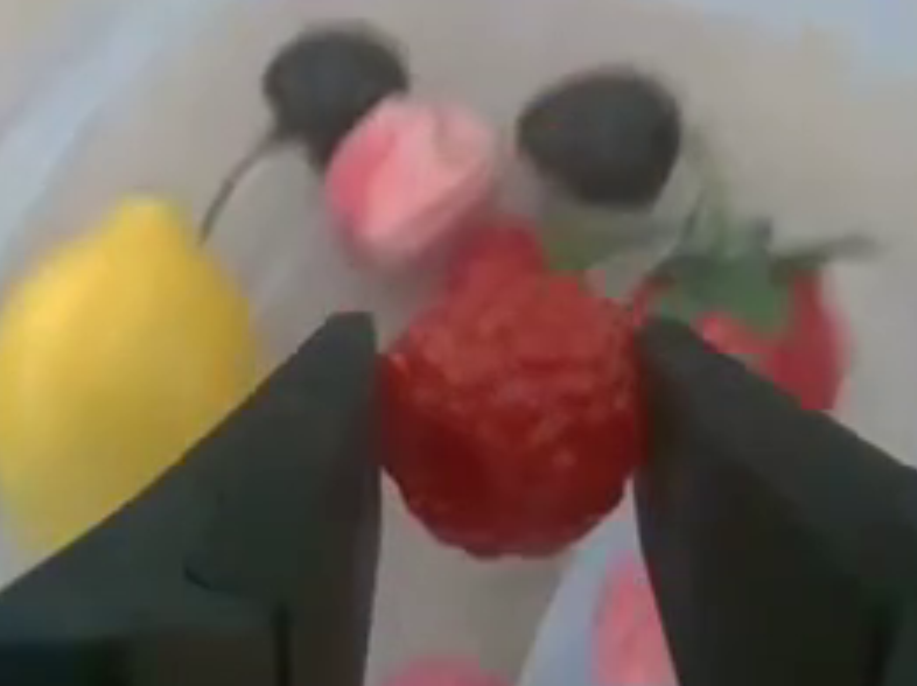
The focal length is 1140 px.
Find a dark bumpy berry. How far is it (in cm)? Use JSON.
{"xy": [600, 124], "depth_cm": 18.0}
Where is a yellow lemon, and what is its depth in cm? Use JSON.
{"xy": [117, 351], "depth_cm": 16.6}
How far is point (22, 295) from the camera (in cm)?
17.3
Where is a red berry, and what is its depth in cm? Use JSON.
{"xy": [505, 386], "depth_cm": 9.4}
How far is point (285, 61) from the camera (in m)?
0.198
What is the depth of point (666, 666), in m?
0.144
